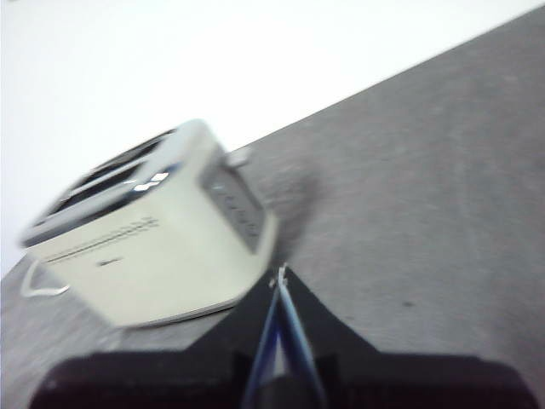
[request] Which direction, left or right, aligns the end effector with the toaster seen at (162, 236)? Reply in plain English.
[reply] Aligning the TCP with the toaster seen at (162, 236) requires a shift to the left.
[request] Let me know the depth of the toaster seen at (162, 236). Reply in plain English.
[reply] The camera sees the toaster seen at (162, 236) at a depth of 36.6 cm.
